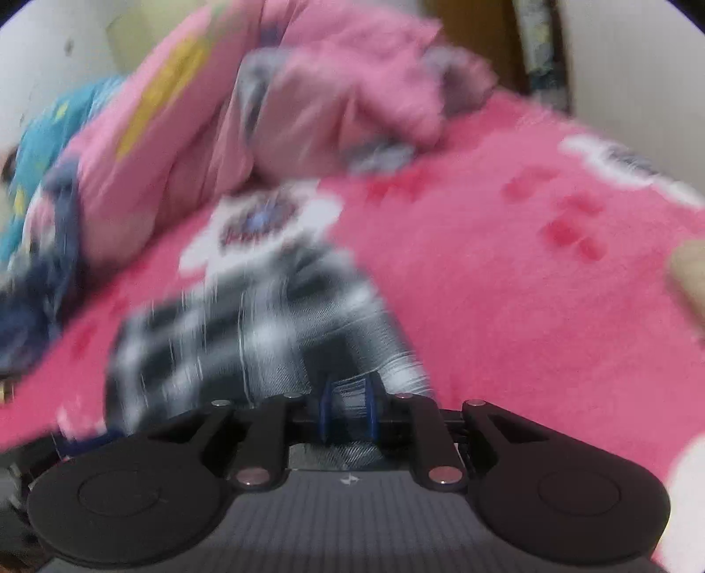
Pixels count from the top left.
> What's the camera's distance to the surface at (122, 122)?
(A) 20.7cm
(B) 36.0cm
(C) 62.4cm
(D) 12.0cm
(B)
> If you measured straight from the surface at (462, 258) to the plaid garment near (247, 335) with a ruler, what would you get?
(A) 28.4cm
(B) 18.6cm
(B)
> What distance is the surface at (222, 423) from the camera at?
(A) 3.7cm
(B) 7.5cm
(B)
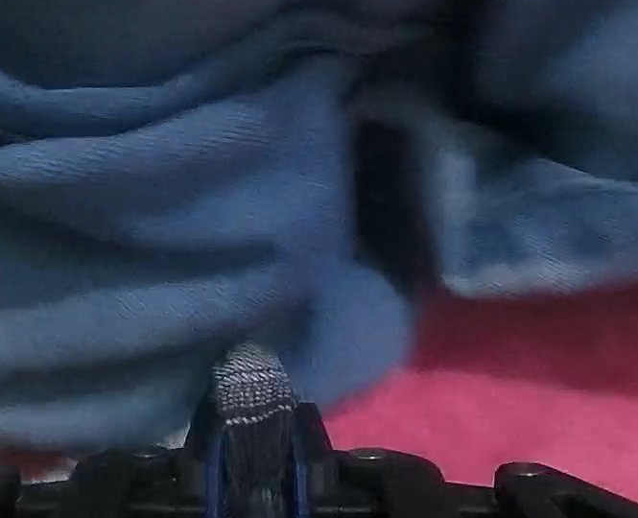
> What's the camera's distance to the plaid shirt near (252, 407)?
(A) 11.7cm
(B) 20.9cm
(A)
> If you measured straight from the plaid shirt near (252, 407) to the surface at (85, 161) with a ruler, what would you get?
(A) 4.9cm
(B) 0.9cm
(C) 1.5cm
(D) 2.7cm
(A)
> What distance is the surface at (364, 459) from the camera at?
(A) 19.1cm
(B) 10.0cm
(B)
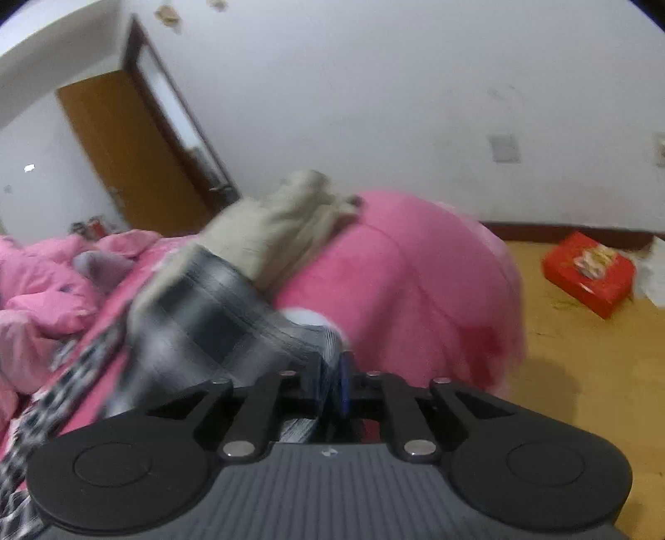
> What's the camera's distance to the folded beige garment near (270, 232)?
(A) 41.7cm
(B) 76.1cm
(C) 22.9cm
(C)
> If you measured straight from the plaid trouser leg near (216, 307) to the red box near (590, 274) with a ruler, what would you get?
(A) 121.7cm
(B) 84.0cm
(B)
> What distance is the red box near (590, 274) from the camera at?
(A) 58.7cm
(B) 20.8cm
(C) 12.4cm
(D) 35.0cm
(A)
